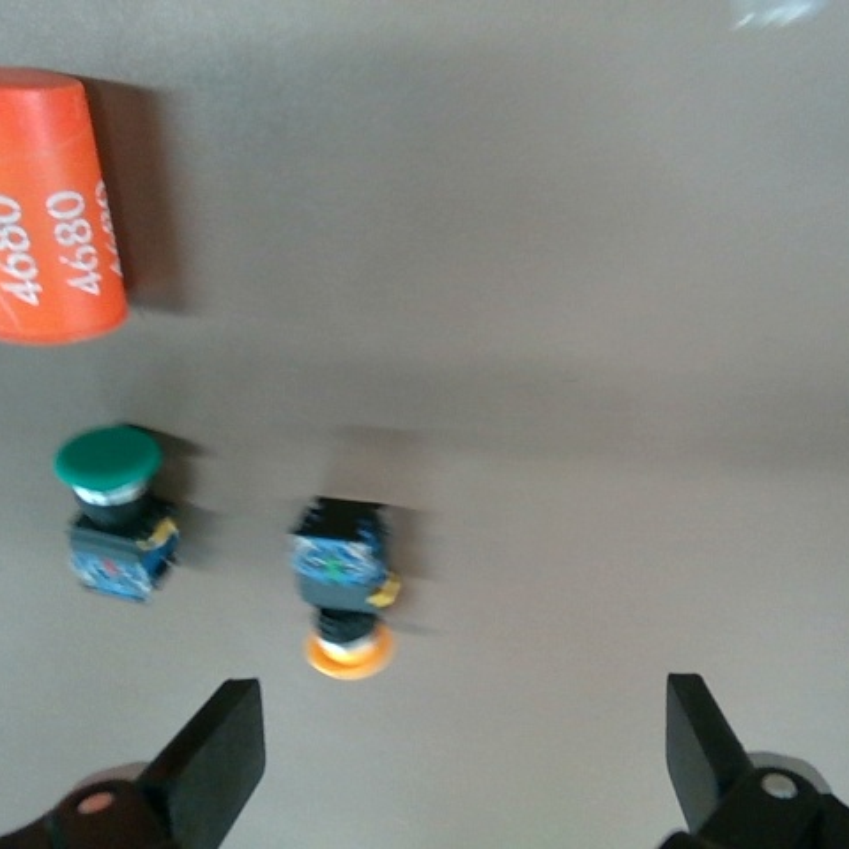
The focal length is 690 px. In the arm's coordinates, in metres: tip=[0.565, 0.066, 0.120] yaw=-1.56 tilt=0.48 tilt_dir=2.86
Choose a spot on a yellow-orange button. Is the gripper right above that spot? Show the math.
Yellow-orange button: at (344, 586)
Where the gripper would land: (530, 425)
Offset right in the image ≈ -0.077 m
Offset up in the image ≈ -0.067 m
Image right, in the arm's axes = (cos(yaw), sin(yaw)) = (cos(-1.56), sin(-1.56)) = (0.011, -1.000)
Image up, in the arm's axes = (-sin(yaw), cos(yaw)) = (1.000, 0.011)
Move = offset right * image right + offset up * image up = -0.077 * (0.011, -1.000) + (-0.067) * (1.000, 0.011) = (-0.068, 0.076) m
New position = tip + move = (0.565, 0.066) + (-0.068, 0.076) = (0.497, 0.142) m
Length of the move = sqrt((-0.068)^2 + 0.076^2) = 0.102 m
Lined up (within 0.02 m)? 0.102 >= 0.02, so no
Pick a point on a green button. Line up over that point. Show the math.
Green button: at (110, 464)
Where the gripper would land: (530, 425)
Offset right in the image ≈ -0.173 m
Offset up in the image ≈ -0.016 m
Image right, in the arm's axes = (cos(yaw), sin(yaw)) = (cos(-1.56), sin(-1.56)) = (0.011, -1.000)
Image up, in the arm's axes = (-sin(yaw), cos(yaw)) = (1.000, 0.011)
Move = offset right * image right + offset up * image up = -0.173 * (0.011, -1.000) + (-0.016) * (1.000, 0.011) = (-0.018, 0.173) m
New position = tip + move = (0.565, 0.066) + (-0.018, 0.173) = (0.547, 0.239) m
Length of the move = sqrt((-0.018)^2 + 0.173^2) = 0.174 m
Lined up to begin with (within 0.02 m)? 0.174 >= 0.02, so no
